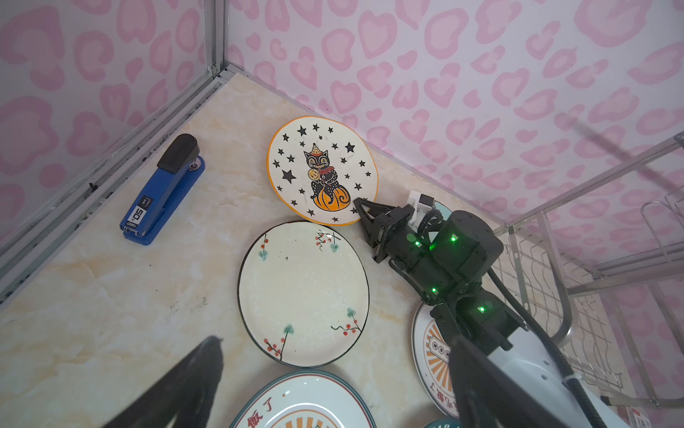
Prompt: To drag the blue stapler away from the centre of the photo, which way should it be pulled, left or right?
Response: left

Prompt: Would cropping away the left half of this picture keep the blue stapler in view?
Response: no

